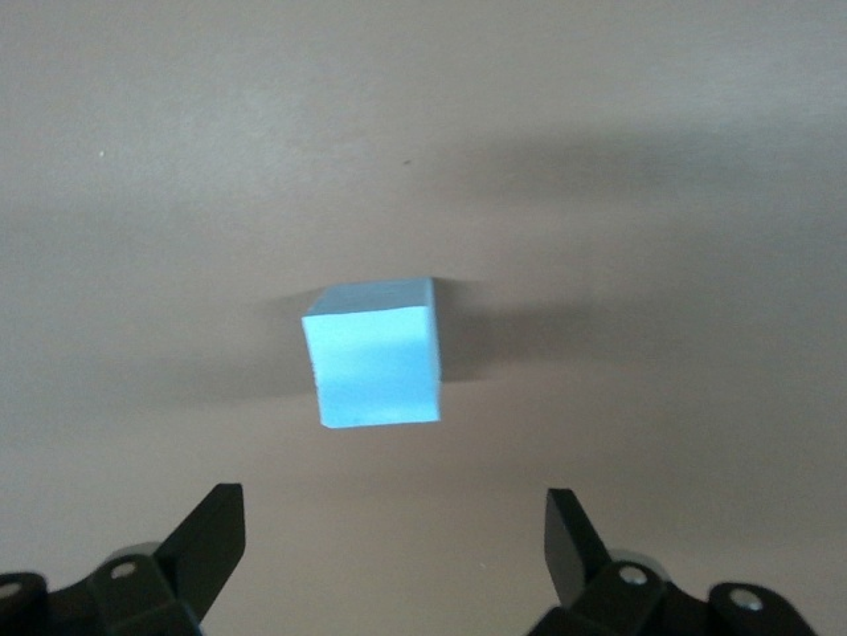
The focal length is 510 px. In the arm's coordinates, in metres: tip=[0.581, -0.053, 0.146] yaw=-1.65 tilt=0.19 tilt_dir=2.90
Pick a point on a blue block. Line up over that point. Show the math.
Blue block: at (372, 337)
Spot straight below the gripper: (411, 400)
Offset right in the image ≈ -0.018 m
Offset up in the image ≈ 0.033 m
Image right, in the arm's axes = (cos(yaw), sin(yaw)) = (cos(-1.65), sin(-1.65)) = (-0.079, -0.997)
Image up, in the arm's axes = (-sin(yaw), cos(yaw)) = (0.997, -0.079)
Move = offset right × image right + offset up × image up = -0.018 × (-0.079, -0.997) + 0.033 × (0.997, -0.079) = (0.034, 0.015) m
Target = tip + move = (0.581, -0.053) + (0.034, 0.015) = (0.615, -0.038) m
Distance to move = √(0.034² + 0.015²) = 0.037 m
Lined up before moving (within 0.02 m)? 0.037 ≥ 0.02, so no
